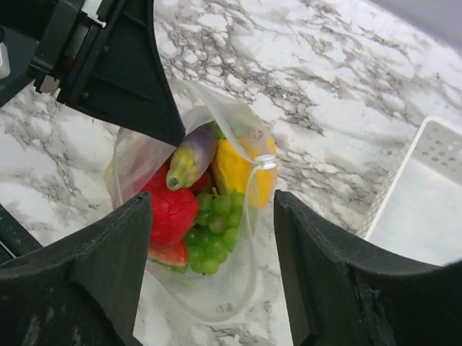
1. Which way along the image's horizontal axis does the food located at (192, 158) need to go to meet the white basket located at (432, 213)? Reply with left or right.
Right
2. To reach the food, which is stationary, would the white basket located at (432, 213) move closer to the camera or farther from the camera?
Closer
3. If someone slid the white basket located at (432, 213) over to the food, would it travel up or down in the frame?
Up
